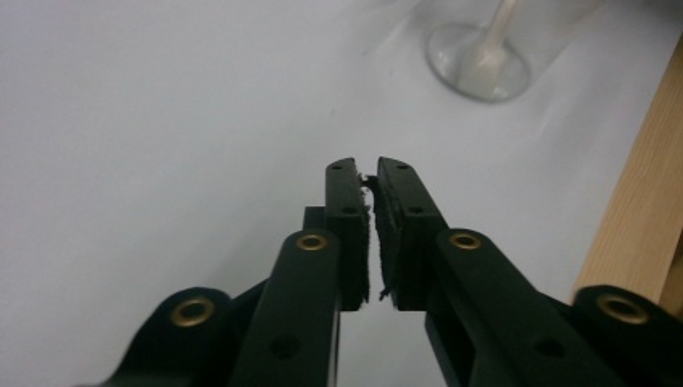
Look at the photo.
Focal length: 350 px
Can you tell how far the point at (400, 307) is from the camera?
0.086 m.
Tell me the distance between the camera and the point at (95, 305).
0.145 m.
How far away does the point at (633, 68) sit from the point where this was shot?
0.269 m.
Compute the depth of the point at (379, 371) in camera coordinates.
0.150 m.
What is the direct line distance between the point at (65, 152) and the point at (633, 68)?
0.387 m.
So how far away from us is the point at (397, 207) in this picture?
0.089 m.
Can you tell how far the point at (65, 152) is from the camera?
0.173 m.
